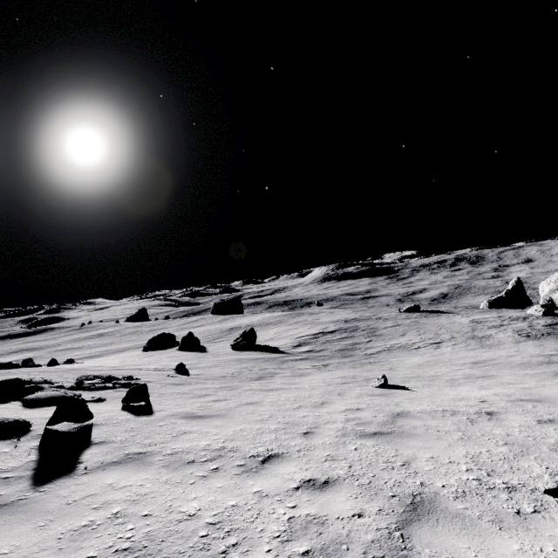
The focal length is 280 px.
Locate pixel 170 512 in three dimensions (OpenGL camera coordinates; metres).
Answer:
(-1.16, -2.50, -2.99)

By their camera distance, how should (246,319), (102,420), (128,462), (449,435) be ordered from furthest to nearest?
(246,319) > (102,420) > (449,435) > (128,462)

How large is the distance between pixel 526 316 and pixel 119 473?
40305mm

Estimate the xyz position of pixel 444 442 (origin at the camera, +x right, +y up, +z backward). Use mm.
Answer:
(3003, -2971, -5070)

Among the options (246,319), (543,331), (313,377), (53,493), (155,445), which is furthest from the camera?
(246,319)

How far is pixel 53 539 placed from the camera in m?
2.58

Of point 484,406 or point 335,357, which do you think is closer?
point 484,406

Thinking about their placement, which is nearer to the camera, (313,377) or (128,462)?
(128,462)

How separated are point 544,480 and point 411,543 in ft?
7.42

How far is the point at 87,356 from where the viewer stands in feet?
154

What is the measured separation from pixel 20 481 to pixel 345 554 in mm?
4193

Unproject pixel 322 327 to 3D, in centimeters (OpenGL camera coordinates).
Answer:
(580, -650, -3750)

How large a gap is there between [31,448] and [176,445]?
2.23 meters

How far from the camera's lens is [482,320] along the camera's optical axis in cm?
3058

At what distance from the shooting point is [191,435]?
5516 millimetres

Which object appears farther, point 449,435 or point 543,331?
point 543,331

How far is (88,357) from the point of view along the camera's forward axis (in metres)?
44.5

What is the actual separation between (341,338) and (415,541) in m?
26.9

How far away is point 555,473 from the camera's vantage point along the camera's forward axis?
11.3ft

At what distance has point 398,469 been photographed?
3979 millimetres

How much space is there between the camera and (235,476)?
3803 mm

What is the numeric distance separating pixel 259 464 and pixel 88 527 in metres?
2.17

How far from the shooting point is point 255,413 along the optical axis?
7.17 metres
